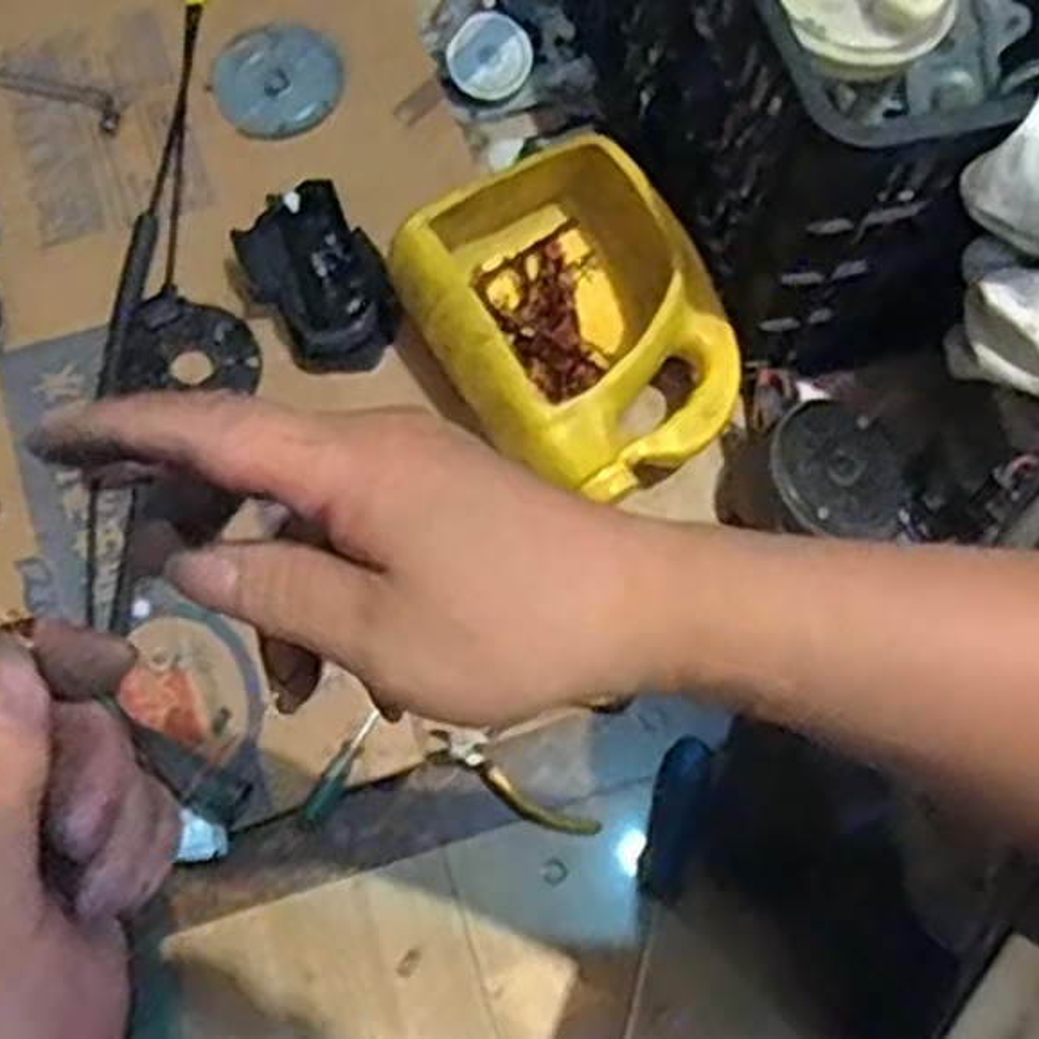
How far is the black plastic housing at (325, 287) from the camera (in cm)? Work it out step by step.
Edge pixels: (267, 199), (379, 364)
Physical size ~ 13.5 cm
Size in the image = sqrt((379 - 267)**2 + (364 - 199)**2) = 199 px
Focal length ~ 1230 px
Depth = focal length * physical size / size in the image = 1230 * 13.5 / 199 = 83.4 cm
